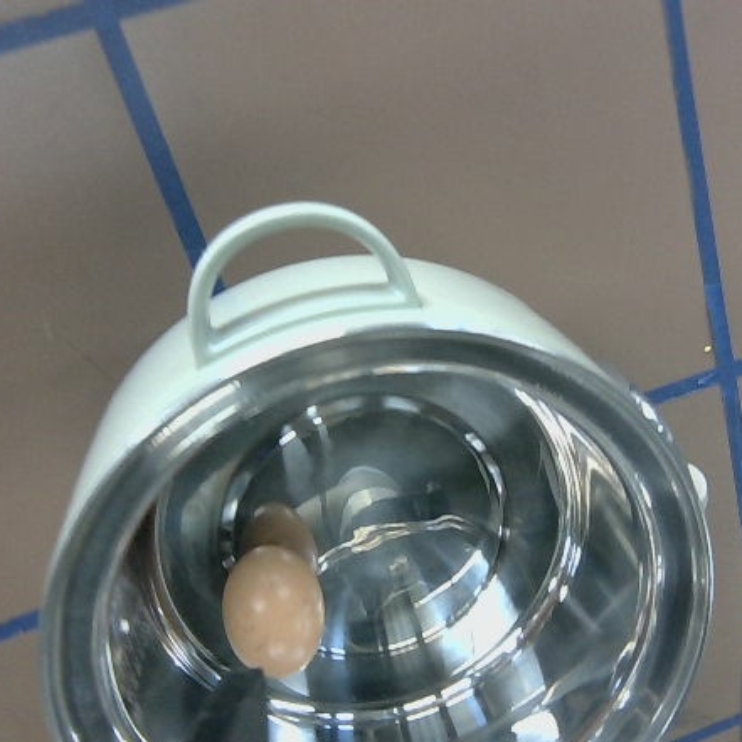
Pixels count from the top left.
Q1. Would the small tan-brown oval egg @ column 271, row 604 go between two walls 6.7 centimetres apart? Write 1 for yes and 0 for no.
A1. 1

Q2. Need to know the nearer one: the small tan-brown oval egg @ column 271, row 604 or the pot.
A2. The nearer one is the small tan-brown oval egg.

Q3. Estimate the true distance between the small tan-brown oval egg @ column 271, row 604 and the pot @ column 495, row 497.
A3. Close to 11.3 centimetres.

